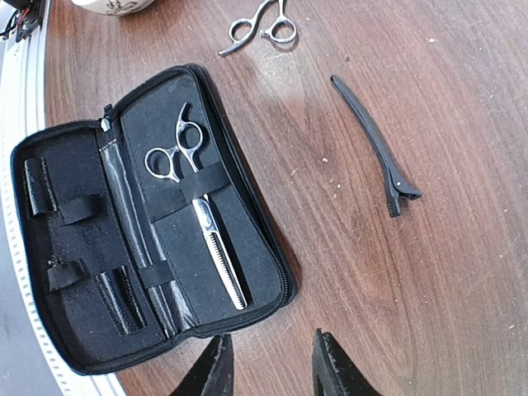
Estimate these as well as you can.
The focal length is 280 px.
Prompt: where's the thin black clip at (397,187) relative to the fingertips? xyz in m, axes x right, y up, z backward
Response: [0.087, 0.060, -0.086]

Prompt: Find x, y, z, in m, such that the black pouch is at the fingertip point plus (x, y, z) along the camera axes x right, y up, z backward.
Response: [-0.117, -0.019, -0.111]

